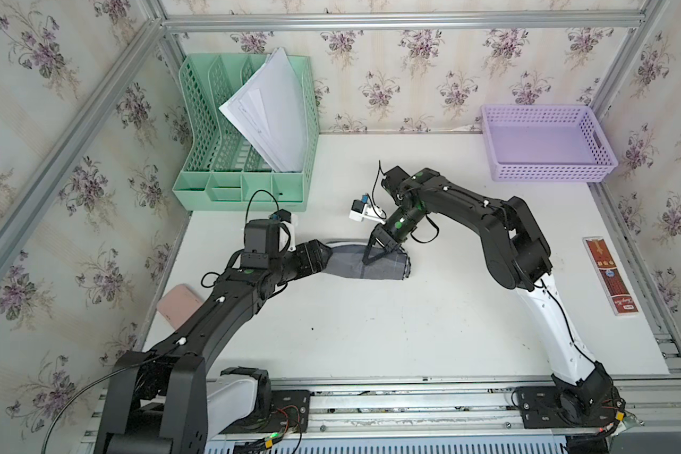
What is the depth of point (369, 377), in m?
0.795
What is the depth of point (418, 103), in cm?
119.0
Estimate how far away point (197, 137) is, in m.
1.104
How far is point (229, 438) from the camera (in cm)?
72.5
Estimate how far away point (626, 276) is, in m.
0.933
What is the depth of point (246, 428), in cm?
67.6
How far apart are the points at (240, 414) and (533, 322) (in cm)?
49.3
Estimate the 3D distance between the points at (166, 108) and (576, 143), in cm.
119.9
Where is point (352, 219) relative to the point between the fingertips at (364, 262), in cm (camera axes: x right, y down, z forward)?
-2.7, -10.0, -0.6
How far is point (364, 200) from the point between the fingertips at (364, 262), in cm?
14.4
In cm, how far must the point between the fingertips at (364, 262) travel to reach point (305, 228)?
25.3
